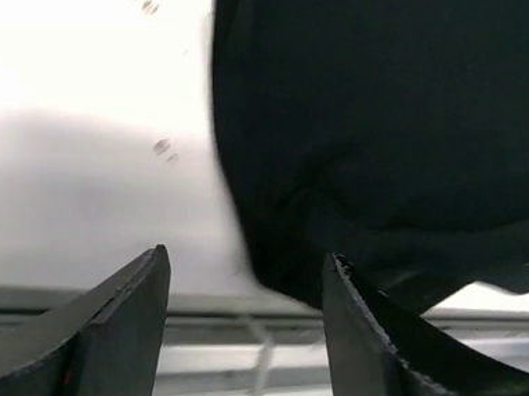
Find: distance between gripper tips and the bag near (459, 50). 0.122 meters in a straight line.
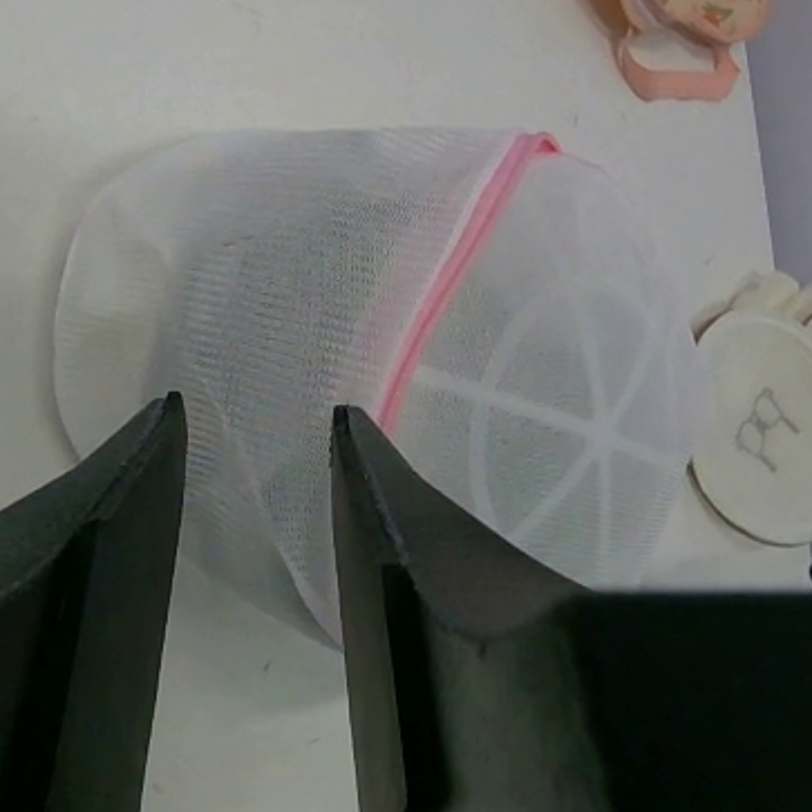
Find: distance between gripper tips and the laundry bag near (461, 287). 0.086 meters in a straight line.
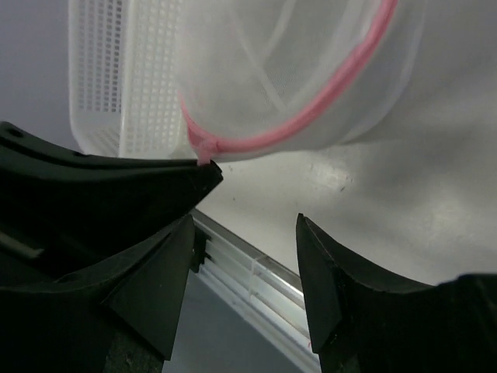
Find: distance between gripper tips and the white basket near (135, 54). 0.302 meters in a straight line.
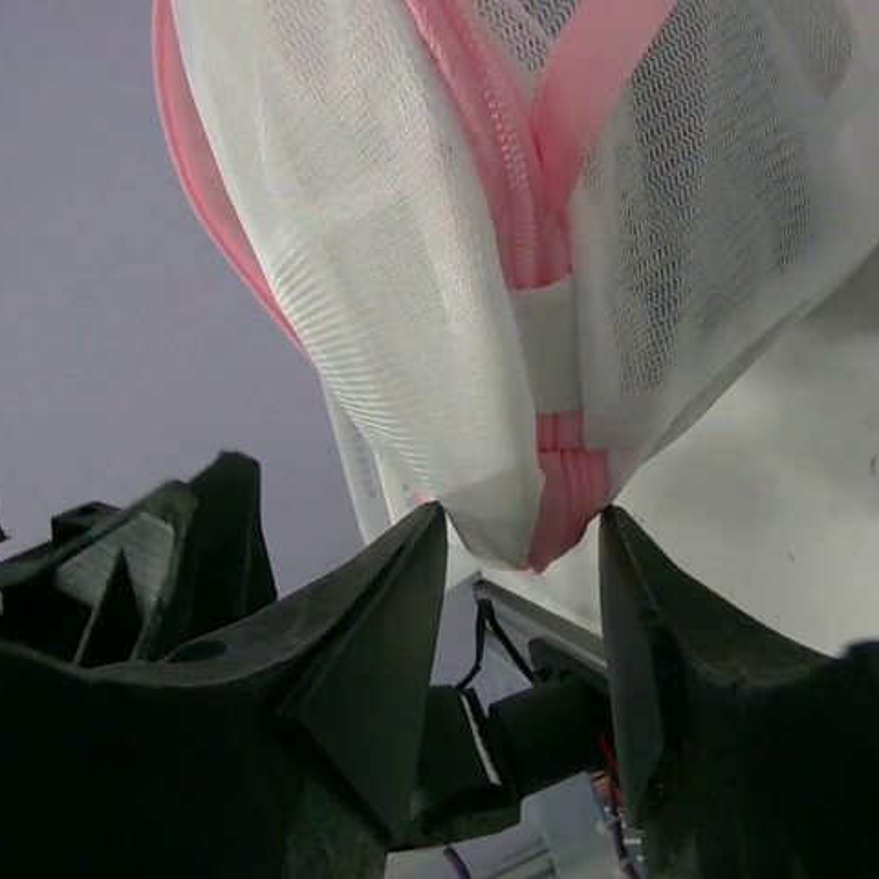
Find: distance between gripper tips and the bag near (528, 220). 0.064 meters in a straight line.
